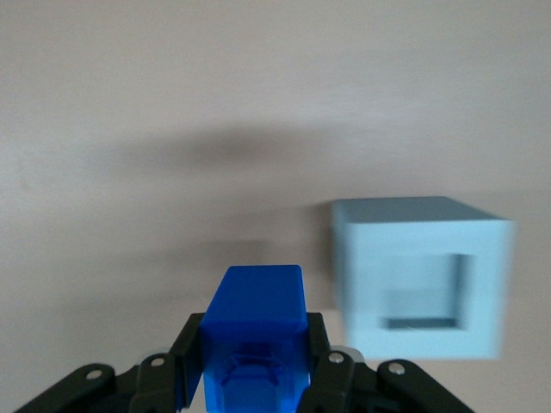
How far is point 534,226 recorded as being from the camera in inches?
10.77

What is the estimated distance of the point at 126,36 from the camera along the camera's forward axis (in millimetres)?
258

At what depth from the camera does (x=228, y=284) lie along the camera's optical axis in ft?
0.57

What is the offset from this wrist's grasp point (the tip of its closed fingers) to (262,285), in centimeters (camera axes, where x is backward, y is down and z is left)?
(-1.7, -1.3, -0.1)

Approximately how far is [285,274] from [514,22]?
0.831 feet

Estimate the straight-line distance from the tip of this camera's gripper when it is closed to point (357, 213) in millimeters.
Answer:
106

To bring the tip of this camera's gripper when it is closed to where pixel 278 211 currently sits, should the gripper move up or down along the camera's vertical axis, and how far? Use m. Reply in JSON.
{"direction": "up", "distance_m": 0.050}

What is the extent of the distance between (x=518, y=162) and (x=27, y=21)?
0.41m

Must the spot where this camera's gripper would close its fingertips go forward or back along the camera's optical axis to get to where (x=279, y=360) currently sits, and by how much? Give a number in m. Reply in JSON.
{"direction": "back", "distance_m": 0.026}

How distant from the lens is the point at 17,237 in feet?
0.96

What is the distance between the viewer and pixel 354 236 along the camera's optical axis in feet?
0.66

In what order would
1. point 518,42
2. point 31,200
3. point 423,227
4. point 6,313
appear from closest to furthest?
point 423,227 → point 518,42 → point 31,200 → point 6,313

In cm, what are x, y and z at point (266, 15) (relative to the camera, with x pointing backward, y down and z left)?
(-25.1, -14.6, 1.0)

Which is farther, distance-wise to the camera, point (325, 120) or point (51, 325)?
point (51, 325)

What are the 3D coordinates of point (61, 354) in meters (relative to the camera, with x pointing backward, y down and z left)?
(-0.312, 0.141, 0.207)

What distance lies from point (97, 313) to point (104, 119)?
0.575 ft

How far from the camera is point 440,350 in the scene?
21.2cm

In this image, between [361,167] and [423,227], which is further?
[361,167]

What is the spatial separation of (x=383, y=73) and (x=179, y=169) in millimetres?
180

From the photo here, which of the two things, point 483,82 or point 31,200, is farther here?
point 31,200

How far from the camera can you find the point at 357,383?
0.10 metres

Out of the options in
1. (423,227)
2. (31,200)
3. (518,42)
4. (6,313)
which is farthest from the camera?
(6,313)

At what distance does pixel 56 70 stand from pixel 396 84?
0.27 m

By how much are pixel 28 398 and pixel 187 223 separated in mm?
243

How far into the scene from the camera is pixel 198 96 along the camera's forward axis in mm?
264

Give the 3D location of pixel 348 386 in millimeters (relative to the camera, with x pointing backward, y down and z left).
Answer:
(-90, 49, -19)

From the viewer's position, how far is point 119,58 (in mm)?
261
